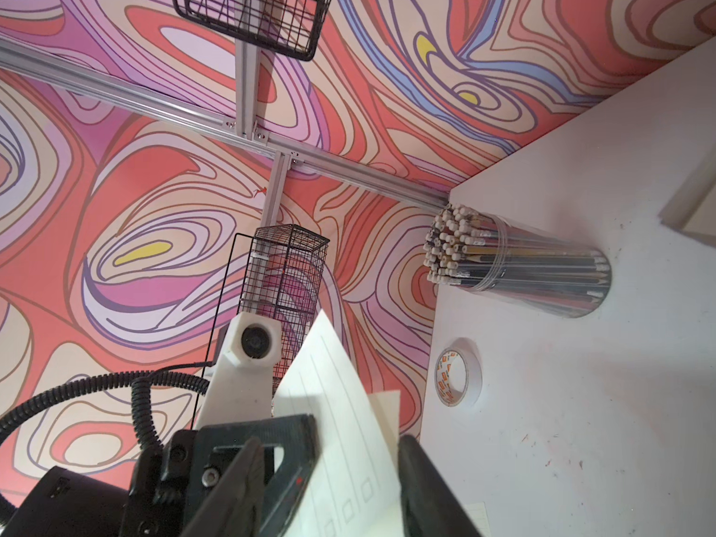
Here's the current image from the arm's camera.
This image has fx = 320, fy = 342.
In this photo, of point [654, 382] and point [16, 70], the more distant one is point [16, 70].
From point [85, 151] to point [14, 453] it is 490mm.
From the viewpoint of this photo, point [60, 449] is 489mm away.
Point [85, 151] and point [164, 527] differ in depth, and the closer of them is point [164, 527].
